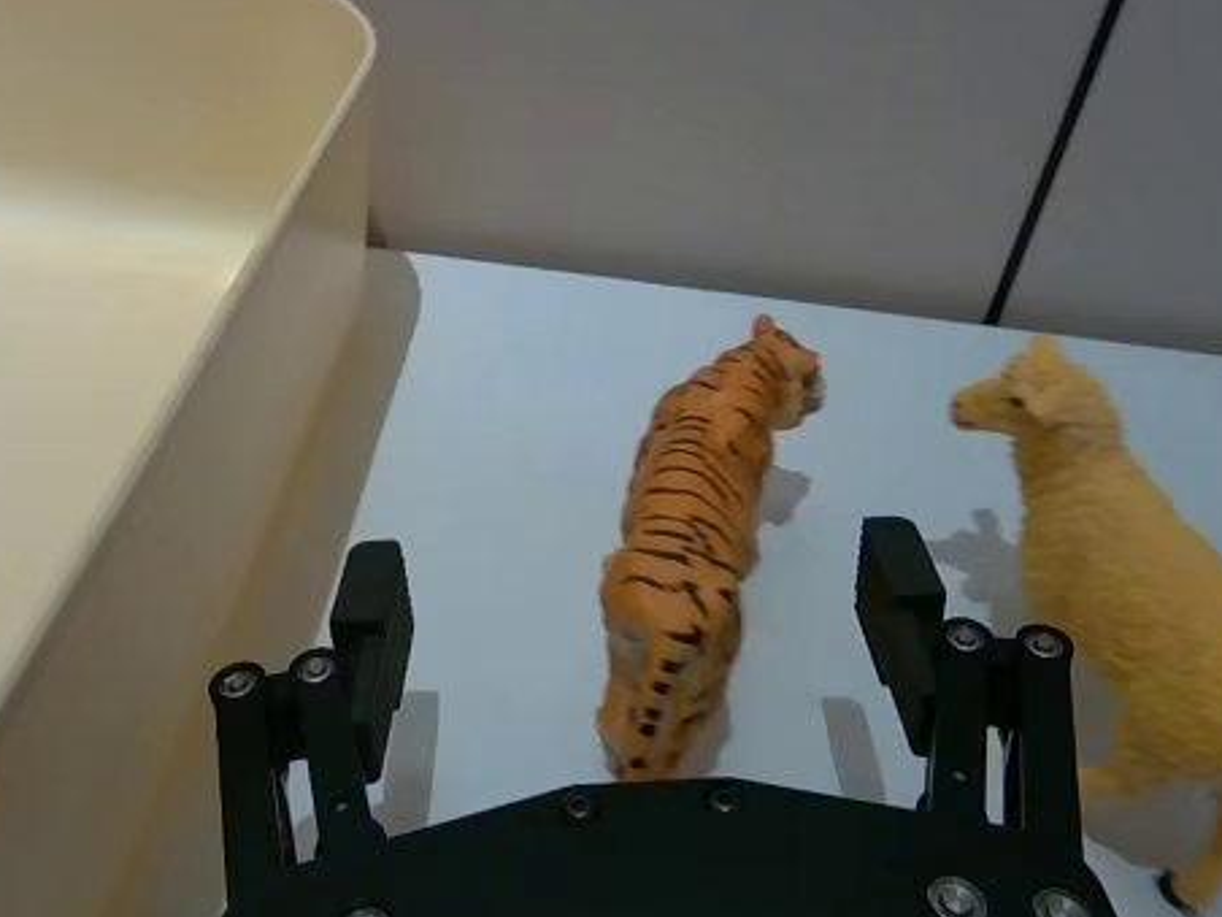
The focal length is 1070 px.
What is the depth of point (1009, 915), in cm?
9.9
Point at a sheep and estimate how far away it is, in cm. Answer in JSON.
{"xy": [1153, 618], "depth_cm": 17.4}
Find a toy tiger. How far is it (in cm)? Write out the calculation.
Position in the image: (701, 501)
Opposite edges: (622, 526), (752, 565)
Size in pixels = sqrt((752 - 622)**2 + (565 - 526)**2) = 136 px
Real size ~ 2.5 cm
Depth = focal length * real size / size in pixels = 1070 * 2.5 / 136 = 19.7 cm
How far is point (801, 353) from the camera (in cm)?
23.8
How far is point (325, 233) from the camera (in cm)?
22.6
